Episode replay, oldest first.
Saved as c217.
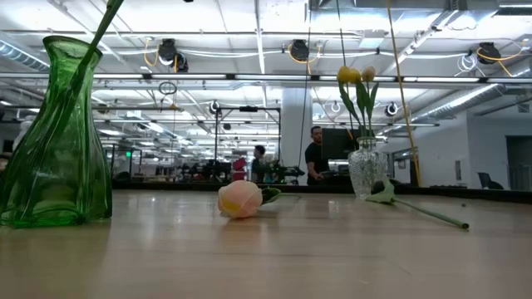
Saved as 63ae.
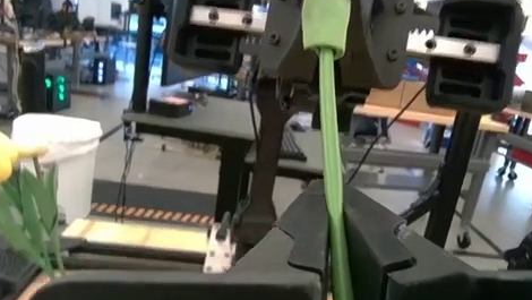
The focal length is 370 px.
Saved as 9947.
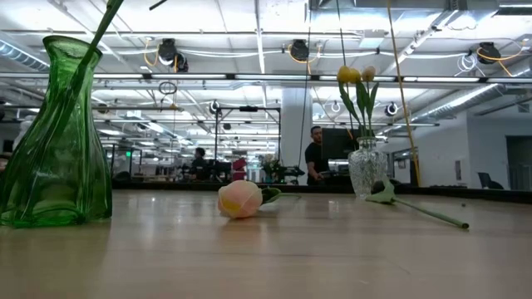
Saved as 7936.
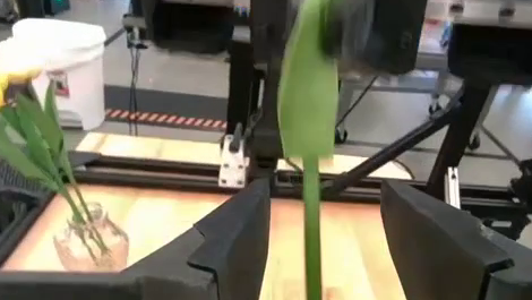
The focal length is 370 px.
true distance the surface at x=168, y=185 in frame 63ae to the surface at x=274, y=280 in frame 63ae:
3.4 metres
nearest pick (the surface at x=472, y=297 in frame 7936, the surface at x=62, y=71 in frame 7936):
The surface at x=472, y=297 in frame 7936
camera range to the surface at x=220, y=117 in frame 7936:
2.9 metres
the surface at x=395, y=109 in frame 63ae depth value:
2.4 metres
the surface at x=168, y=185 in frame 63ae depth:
3.3 metres
